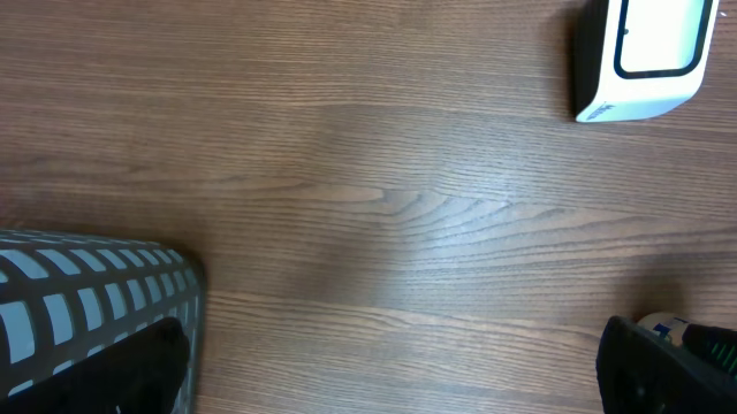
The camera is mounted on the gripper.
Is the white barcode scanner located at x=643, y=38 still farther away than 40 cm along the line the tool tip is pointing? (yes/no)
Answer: No.
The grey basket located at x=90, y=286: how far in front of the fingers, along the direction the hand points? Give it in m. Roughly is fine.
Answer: 0.09
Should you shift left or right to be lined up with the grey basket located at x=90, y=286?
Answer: left
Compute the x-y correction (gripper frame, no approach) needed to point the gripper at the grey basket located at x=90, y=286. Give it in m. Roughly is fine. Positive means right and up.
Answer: [-0.15, -0.06]
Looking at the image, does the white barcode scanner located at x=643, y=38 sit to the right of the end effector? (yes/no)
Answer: Yes.
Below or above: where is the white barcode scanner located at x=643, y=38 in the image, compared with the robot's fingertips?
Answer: Above.
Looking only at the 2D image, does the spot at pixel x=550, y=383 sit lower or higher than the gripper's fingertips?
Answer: Lower.
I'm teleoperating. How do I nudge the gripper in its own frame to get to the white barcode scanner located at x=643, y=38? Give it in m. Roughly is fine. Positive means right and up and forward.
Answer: [0.23, 0.06, 0.27]
